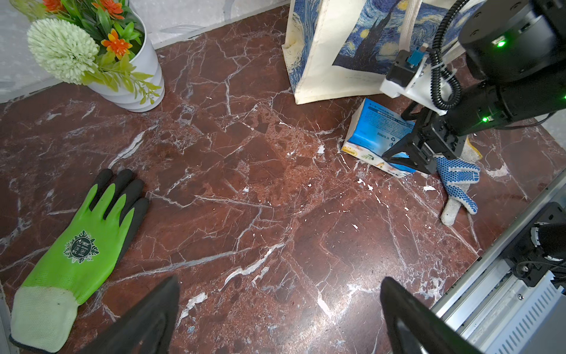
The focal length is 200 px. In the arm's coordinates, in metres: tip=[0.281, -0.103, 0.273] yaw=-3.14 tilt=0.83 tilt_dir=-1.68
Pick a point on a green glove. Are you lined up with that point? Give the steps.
Green glove: pixel (71, 270)
Where the gripper would land if it went straight down: (263, 263)
Gap right in the picture ≈ -0.281 m
Gap up in the picture ≈ -0.008 m
Picture right, in the arm's axes = (cos(yaw), sin(yaw)) = (cos(-3.14), sin(-3.14)) = (-1.000, -0.002)
Picture up, in the arm's axes = (-sin(yaw), cos(yaw)) = (0.002, -1.000)
Move = gap right × picture right + gap up × picture up = -0.281 × (-1.000, -0.002) + (-0.008) × (0.002, -1.000) = (0.281, 0.009) m
Goal = tip + move = (0.281, -0.103) + (0.281, 0.009) = (0.562, -0.094) m
Distance to move = √(0.281² + 0.009²) = 0.281 m
Lined up (within 0.02 m)? 0.281 ≥ 0.02, so no
